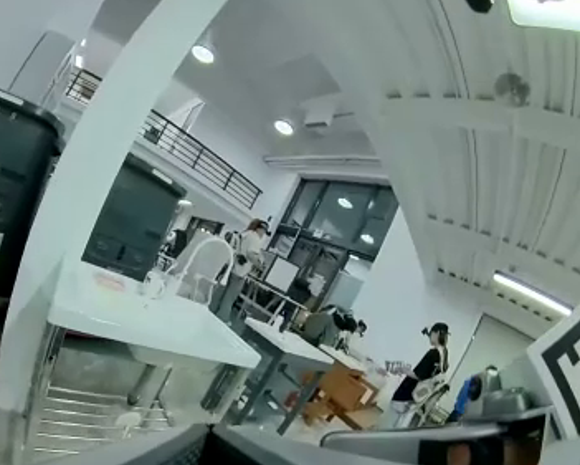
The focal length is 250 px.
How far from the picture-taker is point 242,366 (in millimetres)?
787

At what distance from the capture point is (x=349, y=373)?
101.71 inches

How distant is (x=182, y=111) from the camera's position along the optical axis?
20.873 ft

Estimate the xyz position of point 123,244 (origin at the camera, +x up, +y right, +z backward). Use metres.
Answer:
(-0.020, -0.858, -1.123)

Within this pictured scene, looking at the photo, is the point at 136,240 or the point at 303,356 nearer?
the point at 136,240

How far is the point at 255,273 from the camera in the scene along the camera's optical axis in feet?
12.53

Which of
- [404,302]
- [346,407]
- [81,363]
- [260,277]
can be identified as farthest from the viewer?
[404,302]

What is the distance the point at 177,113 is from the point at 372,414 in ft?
25.29

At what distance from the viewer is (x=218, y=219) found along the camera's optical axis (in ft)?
24.40

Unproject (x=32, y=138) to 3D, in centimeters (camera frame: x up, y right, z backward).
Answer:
(52.3, -105.6, -74.4)

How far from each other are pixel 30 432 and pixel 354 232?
23.732 feet

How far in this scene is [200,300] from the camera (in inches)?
73.24

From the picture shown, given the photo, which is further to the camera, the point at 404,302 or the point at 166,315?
the point at 404,302

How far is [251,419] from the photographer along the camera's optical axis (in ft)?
5.24

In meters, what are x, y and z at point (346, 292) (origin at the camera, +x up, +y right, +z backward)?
(-1.416, 1.429, -6.307)

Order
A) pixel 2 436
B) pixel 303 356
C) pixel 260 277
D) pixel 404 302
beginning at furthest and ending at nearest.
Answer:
pixel 404 302 > pixel 260 277 > pixel 303 356 > pixel 2 436

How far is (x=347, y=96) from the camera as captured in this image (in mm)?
2124

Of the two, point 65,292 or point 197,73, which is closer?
point 65,292

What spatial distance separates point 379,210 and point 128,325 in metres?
7.04

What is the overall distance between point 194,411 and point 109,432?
78.5 centimetres

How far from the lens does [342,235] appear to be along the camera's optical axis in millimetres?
7224

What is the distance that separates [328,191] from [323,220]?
39.29 inches

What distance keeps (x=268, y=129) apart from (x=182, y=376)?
23.211 ft
